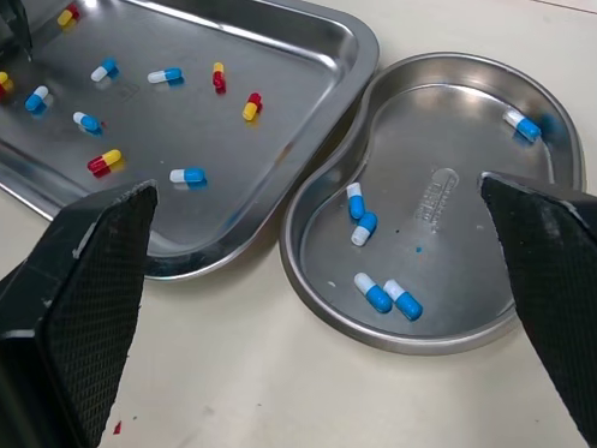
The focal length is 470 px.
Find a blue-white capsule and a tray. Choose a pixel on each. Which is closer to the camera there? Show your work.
Blue-white capsule: at (366, 226), depth: about 22.5 cm
Tray: at (428, 130), depth: about 26.4 cm
Compare the depths: 22.5 < 26.4
Answer: blue-white capsule
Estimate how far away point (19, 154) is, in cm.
29.6
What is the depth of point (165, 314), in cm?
21.5
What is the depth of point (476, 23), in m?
0.318
